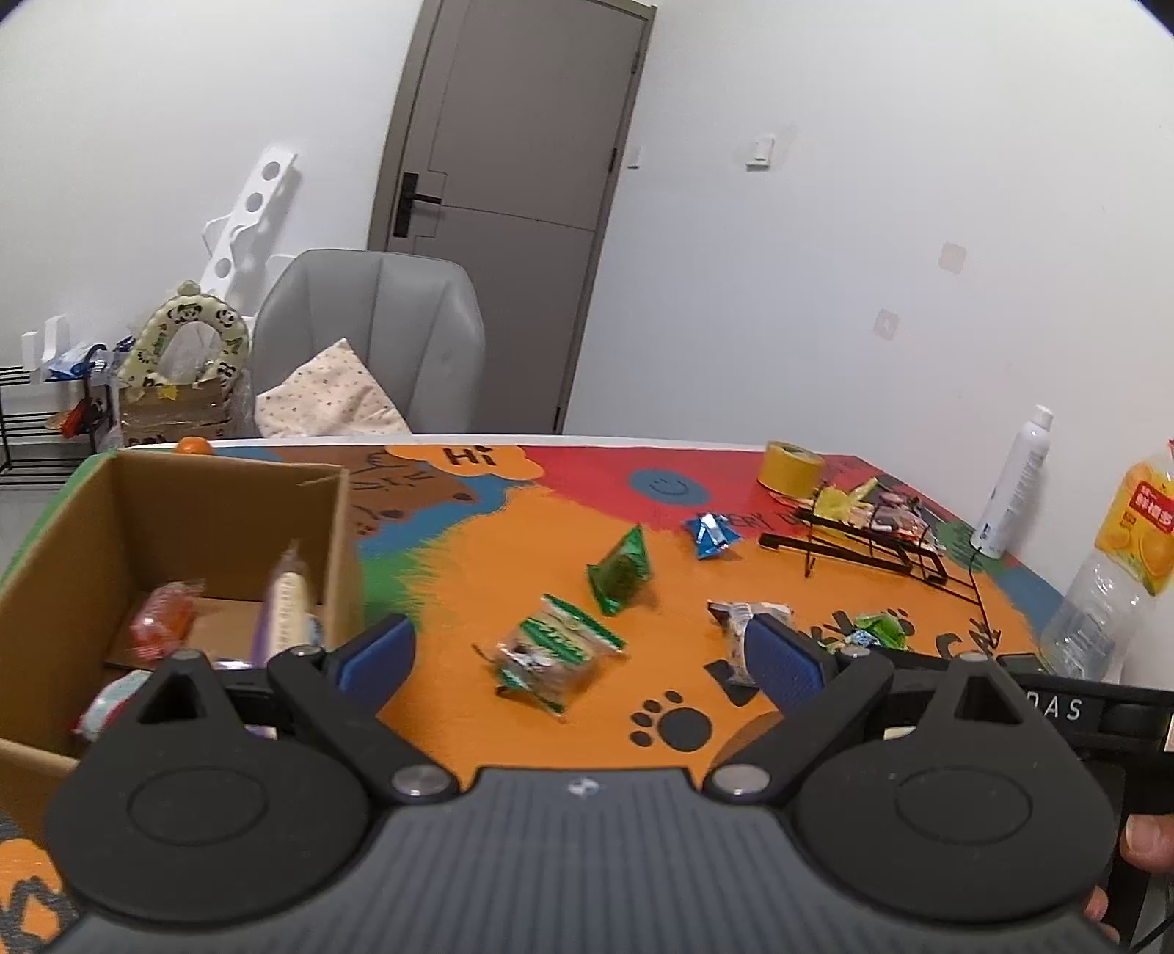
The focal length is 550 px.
Question: Towing the yellow tape roll and the green-striped cracker pack @ (558, 650) away from the lens together, is the yellow tape roll the trailing one?
Answer: no

Question: Sweeping your eyes across from the left edge, would the yellow tape roll be seen after or before the midpoint?
Answer: after

Question: Which vertical rule-of-thirds line is the yellow tape roll farther from: right or left?
Answer: left

Question: If this image were mirrored left-to-right, would the blue pack @ (710, 533) then be to the left or right of the white spray bottle @ (1013, 485)?
Answer: right

Question: Sorting items by how far they are from the camera, farthest first, does the green triangular pack @ (622, 571) come after the yellow tape roll?
Answer: yes

Question: Which side of the green-striped cracker pack @ (558, 650), right or left from the camera's view, can a gripper come in from sideways with no risk of bumping the white spray bottle @ (1013, 485)?
Answer: left

